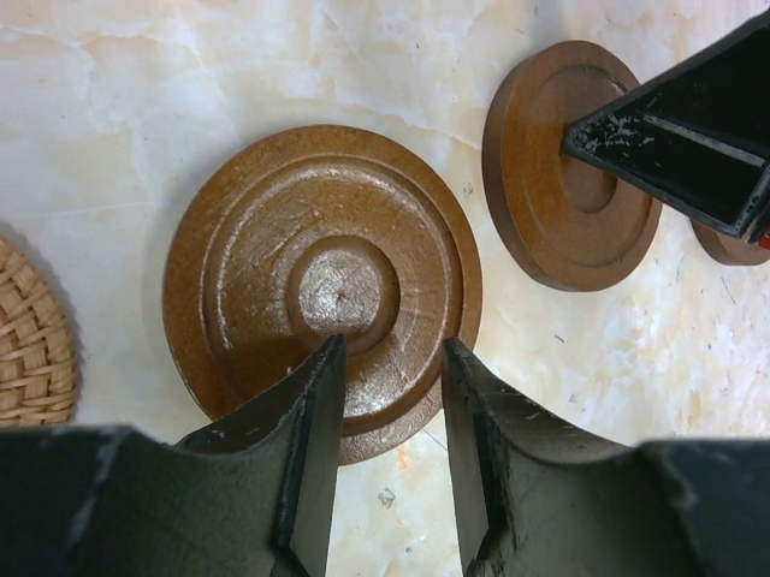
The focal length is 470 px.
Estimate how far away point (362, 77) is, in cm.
16.3
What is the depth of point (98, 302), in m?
0.126
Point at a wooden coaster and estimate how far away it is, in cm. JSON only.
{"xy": [728, 251], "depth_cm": 26.7}
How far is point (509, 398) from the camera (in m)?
0.094
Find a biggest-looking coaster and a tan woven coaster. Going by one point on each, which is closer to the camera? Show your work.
Biggest-looking coaster: at (325, 233), depth ≈ 15.0 cm
Tan woven coaster: at (39, 387), depth ≈ 11.6 cm
Comparison: 11.6 < 15.0
Closer: tan woven coaster
